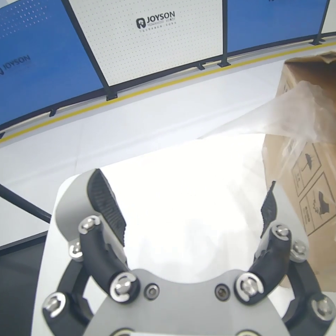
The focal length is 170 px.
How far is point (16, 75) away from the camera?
1.754 metres

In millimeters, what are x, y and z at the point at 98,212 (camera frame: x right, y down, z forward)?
(-36, 22, 88)

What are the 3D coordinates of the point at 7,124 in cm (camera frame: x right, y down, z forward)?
(-191.1, -51.8, 209.5)

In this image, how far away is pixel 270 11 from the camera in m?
1.709

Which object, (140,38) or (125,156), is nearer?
(125,156)

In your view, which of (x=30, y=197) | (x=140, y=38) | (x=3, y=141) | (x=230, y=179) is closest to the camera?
(x=230, y=179)

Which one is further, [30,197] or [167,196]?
[30,197]

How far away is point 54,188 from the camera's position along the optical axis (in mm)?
1350

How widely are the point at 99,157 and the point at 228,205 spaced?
1387 millimetres

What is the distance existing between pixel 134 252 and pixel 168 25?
216.6 centimetres

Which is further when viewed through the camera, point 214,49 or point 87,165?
point 214,49

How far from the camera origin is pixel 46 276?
0.877ft

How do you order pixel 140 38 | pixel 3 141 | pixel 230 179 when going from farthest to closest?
pixel 3 141 → pixel 140 38 → pixel 230 179

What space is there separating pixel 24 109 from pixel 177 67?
1835 mm

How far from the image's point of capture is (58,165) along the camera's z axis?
1.520 m

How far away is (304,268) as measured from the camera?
6.7cm

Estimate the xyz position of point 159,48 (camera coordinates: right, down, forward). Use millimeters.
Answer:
(-92, -1313, 1862)

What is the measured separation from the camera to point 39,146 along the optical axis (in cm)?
180.0

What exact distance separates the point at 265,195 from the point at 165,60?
2.144 m

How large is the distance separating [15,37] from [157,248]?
228.3cm

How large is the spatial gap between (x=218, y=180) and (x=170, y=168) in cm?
10.1

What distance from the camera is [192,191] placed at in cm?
29.8

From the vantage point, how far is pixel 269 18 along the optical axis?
1.761 meters
